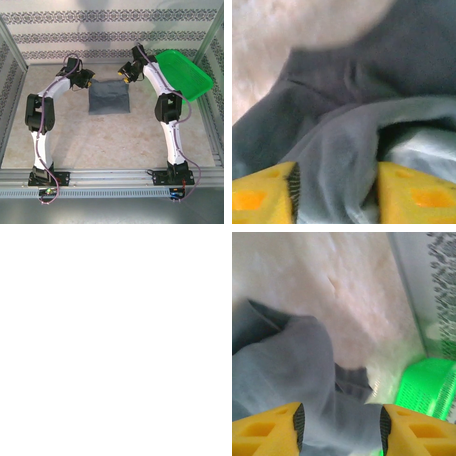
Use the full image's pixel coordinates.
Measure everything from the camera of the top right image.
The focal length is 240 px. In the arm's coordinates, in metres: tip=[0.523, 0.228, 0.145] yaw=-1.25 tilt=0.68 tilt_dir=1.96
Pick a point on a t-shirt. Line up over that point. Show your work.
T-shirt: pixel (415, 68)
Where the gripper would land: (436, 72)
Gap right in the picture ≈ -0.015 m
Gap up in the picture ≈ -0.001 m
Picture right, in the arm's axes = (cos(yaw), sin(yaw)) = (cos(-1.25), sin(-1.25)) = (0.315, -0.949)
Picture up, in the arm's axes = (-sin(yaw), cos(yaw)) = (0.949, 0.315)
Move = gap right · picture right + gap up · picture up = -0.015 · (0.315, -0.949) + (-0.001) · (0.949, 0.315) = (-0.006, 0.014) m
Target = tip + move = (0.523, 0.228) + (-0.006, 0.014) = (0.517, 0.242) m
Length of the move = √((-0.006)² + 0.014²) = 0.015 m
Lined up before moving (within 0.02 m)? 0.015 < 0.02, so yes
